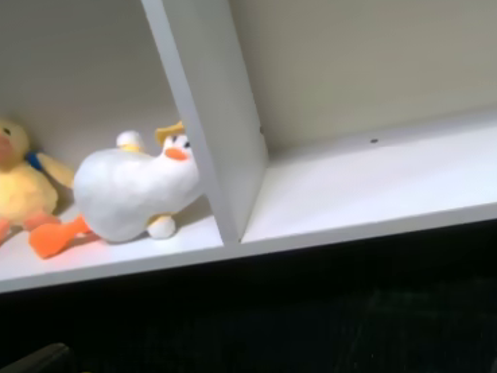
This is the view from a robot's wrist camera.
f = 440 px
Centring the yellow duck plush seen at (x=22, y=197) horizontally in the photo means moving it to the right.
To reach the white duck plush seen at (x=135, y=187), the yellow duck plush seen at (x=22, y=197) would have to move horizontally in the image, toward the right.
